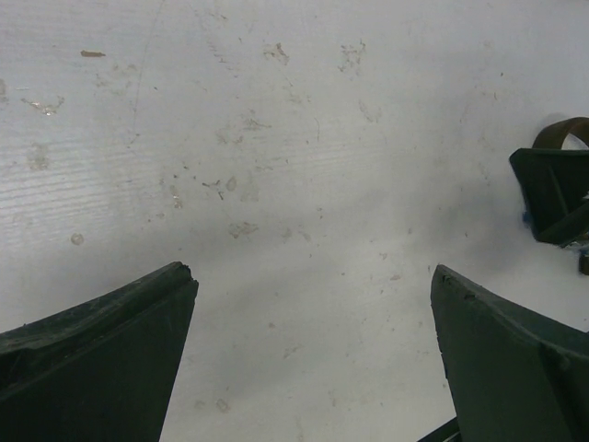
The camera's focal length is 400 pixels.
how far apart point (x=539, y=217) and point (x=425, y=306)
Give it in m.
0.151 m

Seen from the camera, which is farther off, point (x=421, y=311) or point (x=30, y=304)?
point (x=421, y=311)

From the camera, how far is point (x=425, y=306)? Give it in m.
0.365 m

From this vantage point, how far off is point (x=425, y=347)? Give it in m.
0.364 m

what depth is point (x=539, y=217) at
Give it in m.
0.243 m

